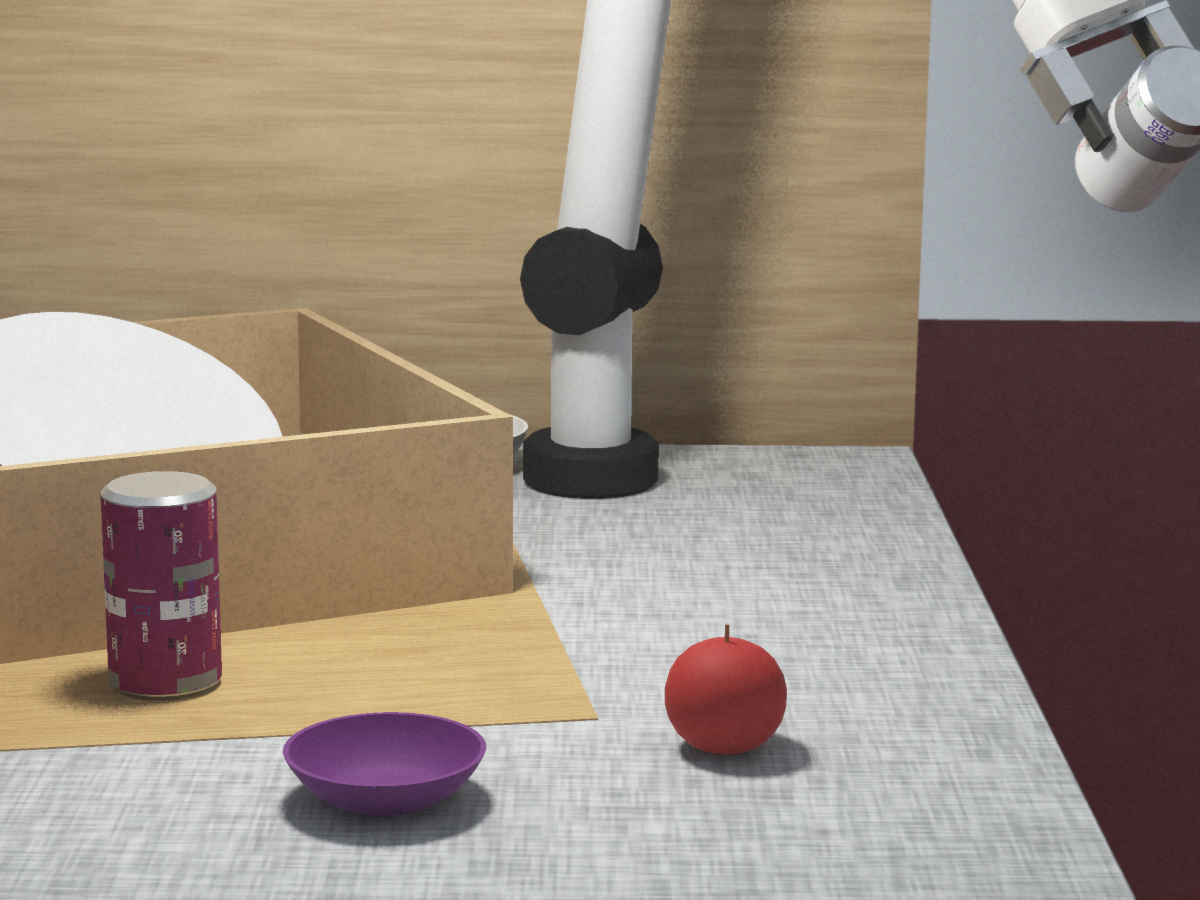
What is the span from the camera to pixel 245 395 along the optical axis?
1749mm

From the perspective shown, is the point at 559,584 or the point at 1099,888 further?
the point at 559,584

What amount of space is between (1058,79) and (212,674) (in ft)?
2.263

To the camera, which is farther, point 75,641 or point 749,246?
point 749,246

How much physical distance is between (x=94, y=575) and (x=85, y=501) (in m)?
0.047

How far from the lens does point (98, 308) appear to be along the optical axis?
2068 mm

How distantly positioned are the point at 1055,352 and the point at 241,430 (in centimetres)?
425.3

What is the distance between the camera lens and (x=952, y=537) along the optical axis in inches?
69.97

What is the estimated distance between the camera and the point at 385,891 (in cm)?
118.5

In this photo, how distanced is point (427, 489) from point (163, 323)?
396 millimetres

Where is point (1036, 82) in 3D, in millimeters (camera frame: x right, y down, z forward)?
(297, -250, 1684)

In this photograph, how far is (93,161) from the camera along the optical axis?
2.037m

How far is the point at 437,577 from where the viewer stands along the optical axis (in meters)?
1.610

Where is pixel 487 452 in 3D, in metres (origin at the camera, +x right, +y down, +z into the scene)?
(-0.073, 0.002, 1.606)

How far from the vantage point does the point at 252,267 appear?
2.059m

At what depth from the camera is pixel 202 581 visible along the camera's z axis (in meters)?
1.426

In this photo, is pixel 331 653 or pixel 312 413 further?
pixel 312 413

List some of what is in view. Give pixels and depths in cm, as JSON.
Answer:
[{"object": "bowl", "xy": [384, 760], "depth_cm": 132.9}, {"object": "can", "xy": [161, 585], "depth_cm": 141.3}]
